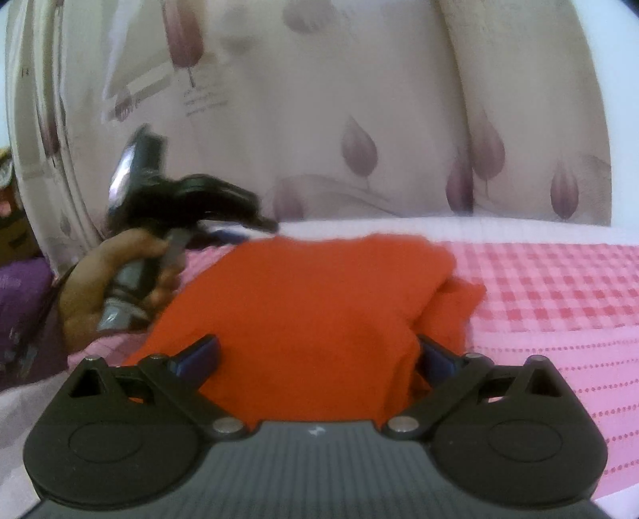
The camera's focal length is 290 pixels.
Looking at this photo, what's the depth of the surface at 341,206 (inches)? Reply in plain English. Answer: The z-distance from the camera to the surface at 341,206 is 18 inches.
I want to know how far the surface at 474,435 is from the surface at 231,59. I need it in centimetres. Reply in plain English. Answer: The segment joining the surface at 474,435 and the surface at 231,59 has a length of 53 centimetres.
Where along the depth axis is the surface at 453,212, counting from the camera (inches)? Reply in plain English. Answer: Looking through the camera, the surface at 453,212 is about 16 inches away.
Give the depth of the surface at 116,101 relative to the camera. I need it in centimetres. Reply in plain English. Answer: The surface at 116,101 sits 49 centimetres from the camera.
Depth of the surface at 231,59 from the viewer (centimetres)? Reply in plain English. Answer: The surface at 231,59 has a depth from the camera of 39 centimetres.
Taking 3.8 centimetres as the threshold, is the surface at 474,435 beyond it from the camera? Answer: Yep
